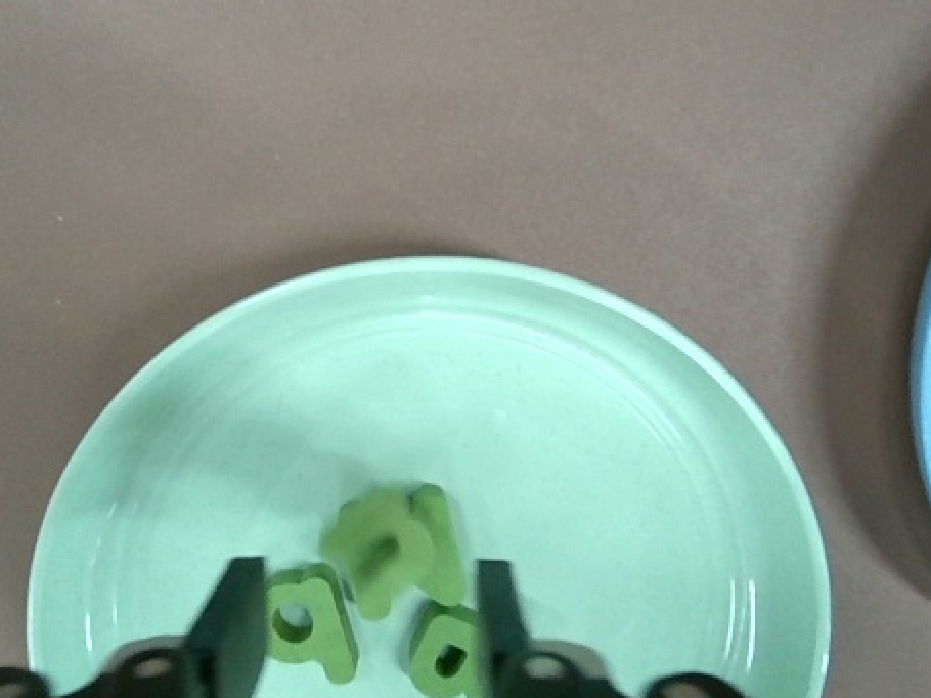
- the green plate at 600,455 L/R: Right.
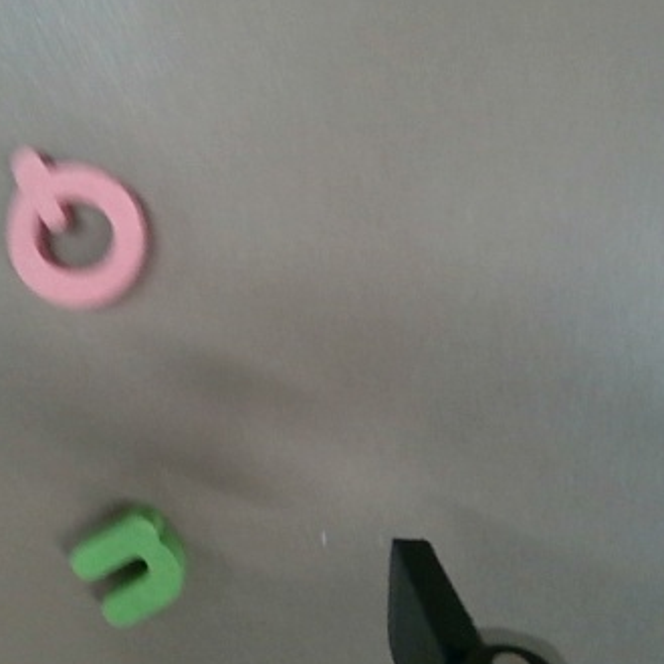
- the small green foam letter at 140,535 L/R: Left.
